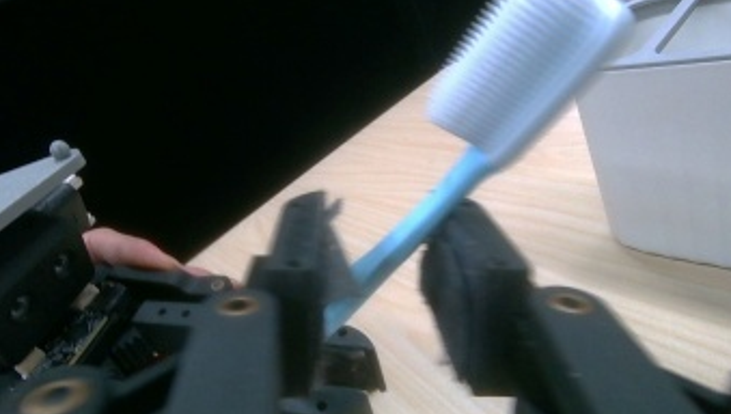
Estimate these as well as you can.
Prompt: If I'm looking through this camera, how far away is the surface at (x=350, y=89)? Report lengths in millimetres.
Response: 1429 mm

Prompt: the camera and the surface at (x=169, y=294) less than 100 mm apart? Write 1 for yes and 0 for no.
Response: 0

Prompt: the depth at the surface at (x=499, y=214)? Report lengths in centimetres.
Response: 33.0 cm

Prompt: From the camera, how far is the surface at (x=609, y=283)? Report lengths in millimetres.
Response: 250 mm

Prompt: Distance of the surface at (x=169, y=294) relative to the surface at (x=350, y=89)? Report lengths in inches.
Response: 51.8 in

